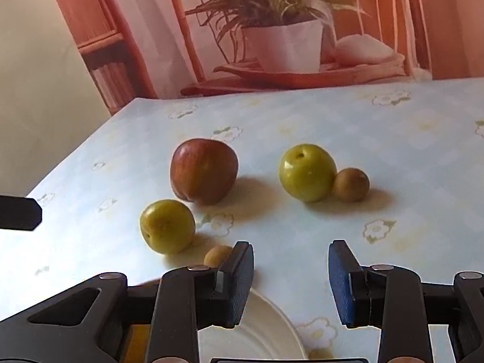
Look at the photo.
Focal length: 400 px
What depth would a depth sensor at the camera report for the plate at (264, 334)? 227 millimetres
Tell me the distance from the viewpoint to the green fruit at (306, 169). 318 millimetres
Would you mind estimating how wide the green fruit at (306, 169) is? 47 millimetres
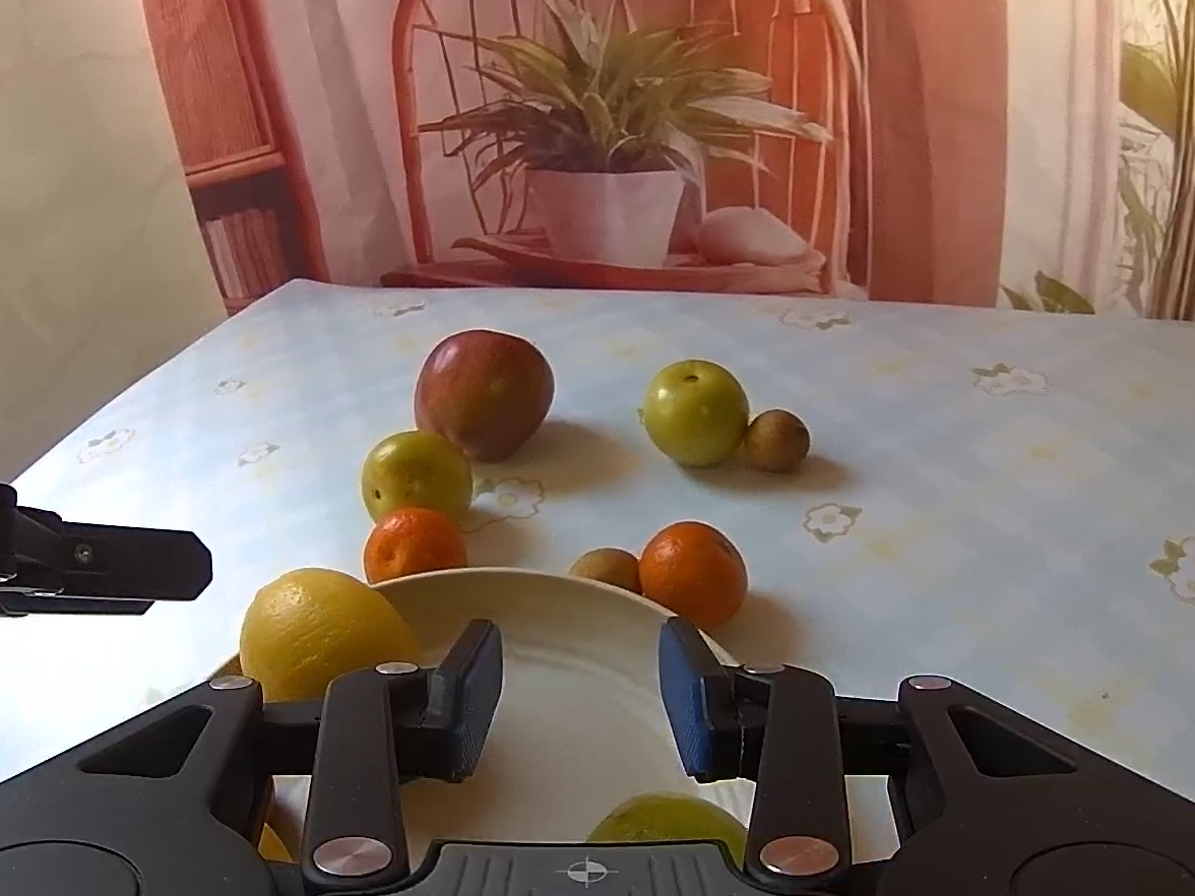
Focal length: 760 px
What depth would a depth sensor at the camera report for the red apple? 339 millimetres
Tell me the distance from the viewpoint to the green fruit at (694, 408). 321 millimetres
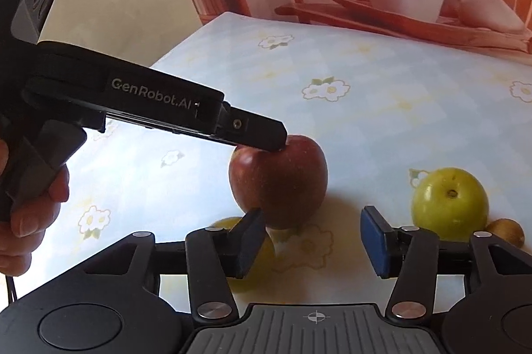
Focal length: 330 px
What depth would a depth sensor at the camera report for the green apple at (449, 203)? 164 millimetres
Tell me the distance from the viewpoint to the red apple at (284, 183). 185 millimetres
